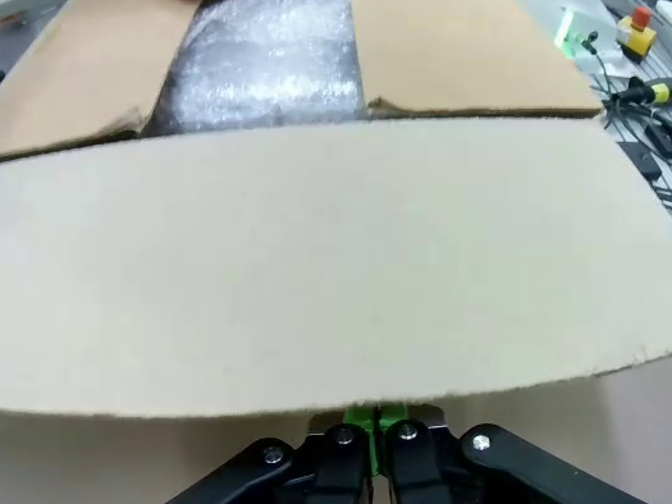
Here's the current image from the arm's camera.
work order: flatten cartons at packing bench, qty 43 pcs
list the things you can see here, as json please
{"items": ["cardboard box with open flaps", "clear plastic wrapping", "black and green gripper", "cables", "red and yellow button"]}
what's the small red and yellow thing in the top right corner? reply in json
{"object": "emergency stop button"}
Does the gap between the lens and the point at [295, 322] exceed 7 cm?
yes
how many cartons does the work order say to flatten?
43 pcs
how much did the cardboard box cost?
can't tell its price from a photo.
